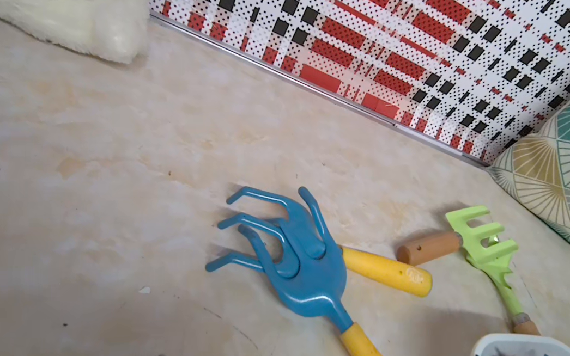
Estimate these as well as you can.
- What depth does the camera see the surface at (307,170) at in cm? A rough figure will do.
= 41
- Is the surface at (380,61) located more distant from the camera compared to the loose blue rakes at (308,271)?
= yep
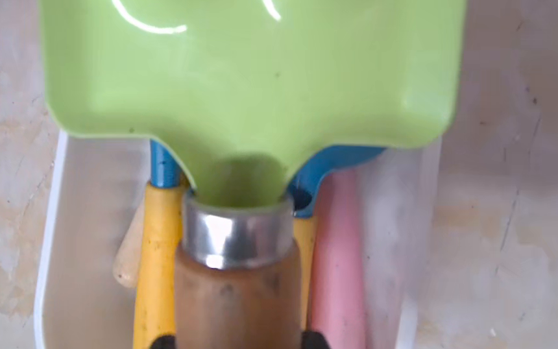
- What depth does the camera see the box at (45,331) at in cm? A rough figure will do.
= 20
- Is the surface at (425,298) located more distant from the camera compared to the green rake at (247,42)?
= yep
